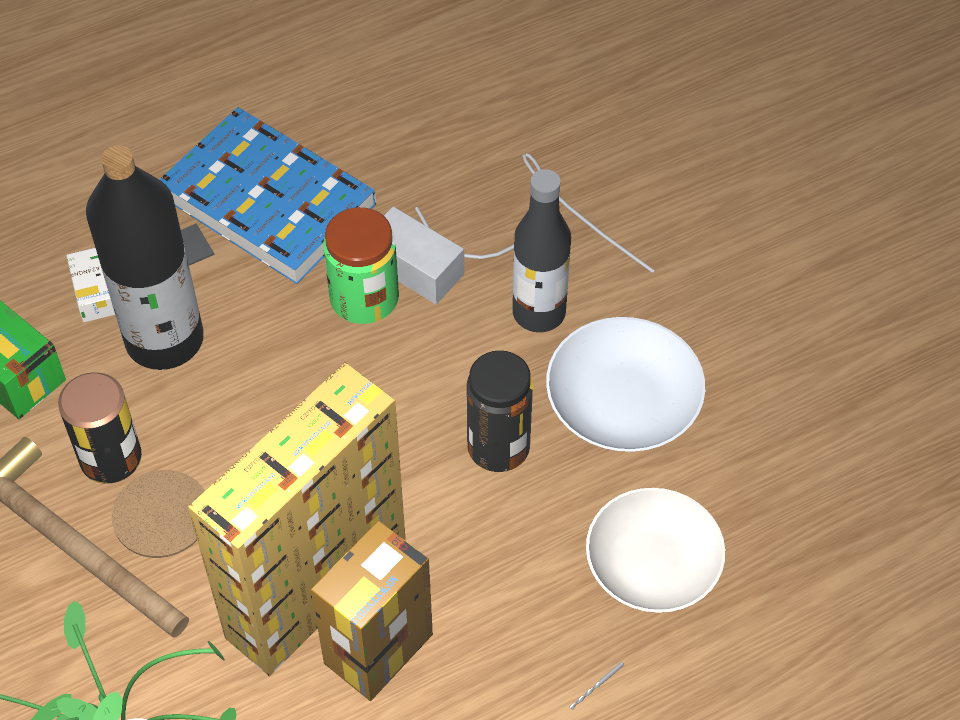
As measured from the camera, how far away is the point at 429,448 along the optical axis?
6.340ft

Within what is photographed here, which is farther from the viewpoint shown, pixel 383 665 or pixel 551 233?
pixel 551 233

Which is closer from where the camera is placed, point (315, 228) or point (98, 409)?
point (98, 409)

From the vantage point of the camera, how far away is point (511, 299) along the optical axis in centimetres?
203.7

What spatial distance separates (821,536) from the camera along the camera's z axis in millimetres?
1875

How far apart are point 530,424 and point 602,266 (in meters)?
0.27

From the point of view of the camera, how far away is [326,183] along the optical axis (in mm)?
2092

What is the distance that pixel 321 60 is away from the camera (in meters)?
2.23

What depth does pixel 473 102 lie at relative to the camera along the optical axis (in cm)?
219.5

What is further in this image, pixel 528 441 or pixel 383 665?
pixel 528 441

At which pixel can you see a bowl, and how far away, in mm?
(625,384), 1971 mm

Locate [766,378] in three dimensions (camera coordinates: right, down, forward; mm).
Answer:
(313, 20, 1980)

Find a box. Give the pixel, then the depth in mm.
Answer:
(298, 512), 1614 mm

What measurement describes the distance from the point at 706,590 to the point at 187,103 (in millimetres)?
880

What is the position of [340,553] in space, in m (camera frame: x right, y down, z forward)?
(-0.134, 0.187, 1.750)

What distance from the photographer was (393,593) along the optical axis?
1653 millimetres

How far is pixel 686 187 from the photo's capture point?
6.969 feet

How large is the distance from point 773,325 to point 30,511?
2.710 feet

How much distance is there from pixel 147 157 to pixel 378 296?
372mm
